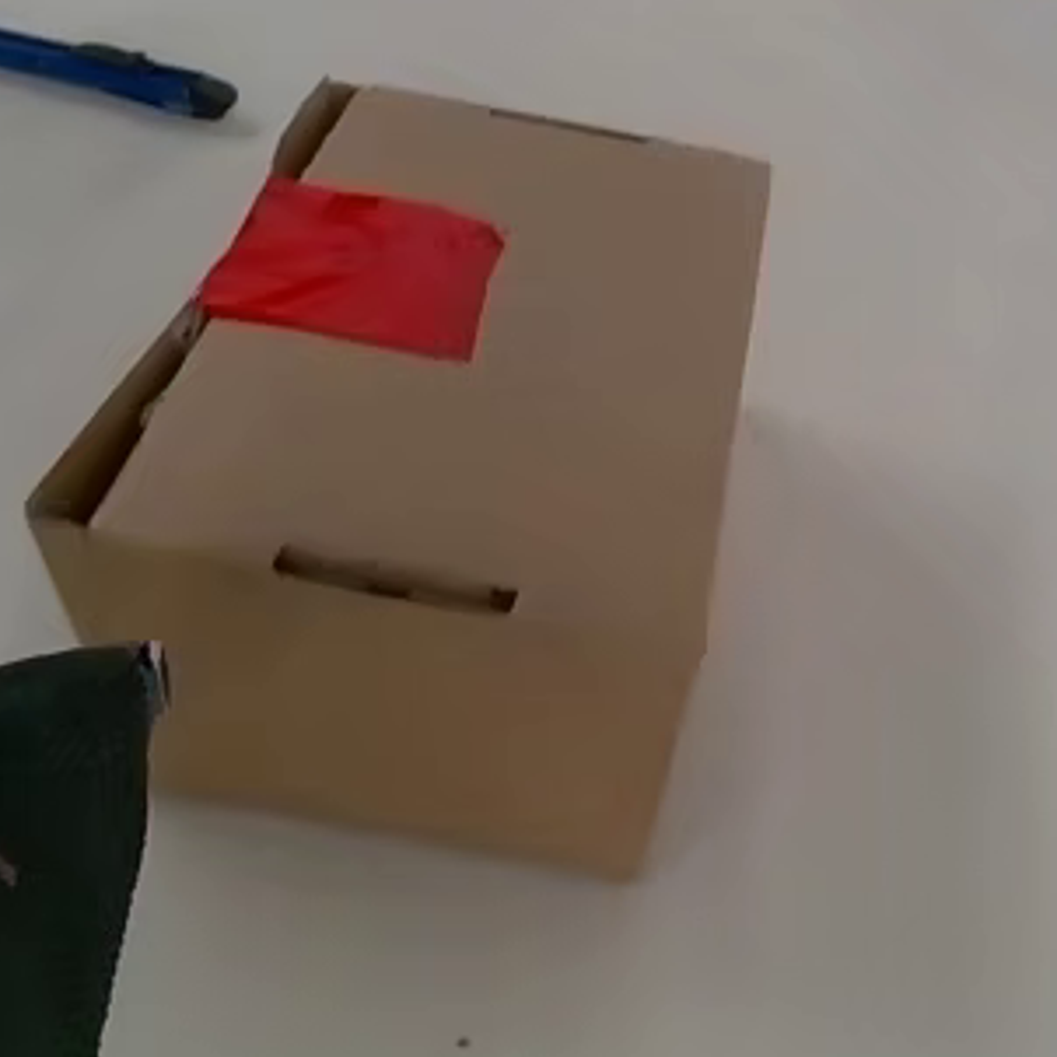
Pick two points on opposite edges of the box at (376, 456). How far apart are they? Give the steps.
Real span ~ 8.9 cm
Opposite edges: (106, 403), (720, 525)
Apparent span = sqrt((720 - 106)**2 + (525 - 403)**2) = 626 px
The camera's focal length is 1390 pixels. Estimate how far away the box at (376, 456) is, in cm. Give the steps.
Depth = focal length * real span / apparent span = 1390 * 8.9 / 626 = 19.8 cm
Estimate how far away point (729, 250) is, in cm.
24.4
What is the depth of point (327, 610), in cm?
18.7
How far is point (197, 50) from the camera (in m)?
0.405
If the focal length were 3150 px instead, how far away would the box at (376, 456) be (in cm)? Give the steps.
Depth = focal length * real span / apparent span = 3150 * 8.9 / 626 = 44.8 cm
